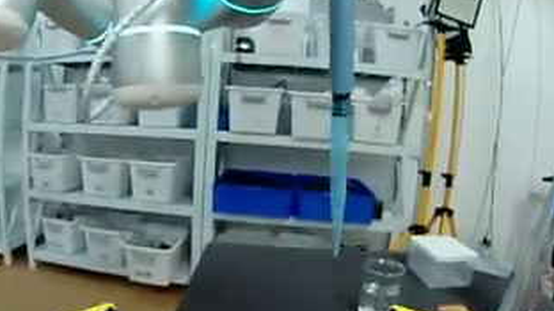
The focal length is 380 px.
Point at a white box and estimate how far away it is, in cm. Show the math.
Pixel: (256, 105)
Opposite edges: (230, 109), (280, 111)
Size in pixels = √((280 - 230)² + (111 - 109)²) = 50 px
Physical size ≈ 25.1 cm
Distance = focal length · physical size / size in pixels = 380 · 25.1 / 50 = 190.8 cm
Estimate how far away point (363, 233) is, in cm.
238.9
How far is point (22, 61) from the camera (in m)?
2.08
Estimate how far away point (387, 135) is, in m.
1.85
